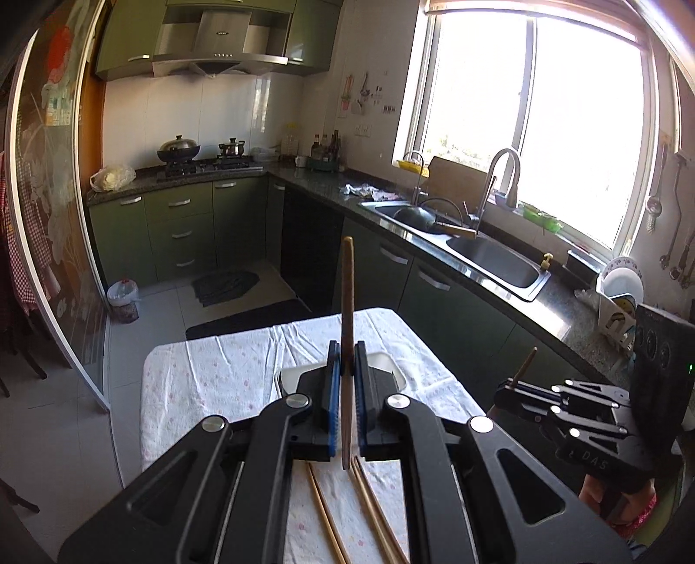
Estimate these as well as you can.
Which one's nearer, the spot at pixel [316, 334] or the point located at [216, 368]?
Closer: the point located at [216, 368]
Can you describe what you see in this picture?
My black gripper is holding a thin wooden stick upright over a cloth-covered table in a kitchen, with another gripper at the right.
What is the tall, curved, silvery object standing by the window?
It's a kitchen faucet at the sink.
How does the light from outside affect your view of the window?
The window is overexposed, almost pure white.
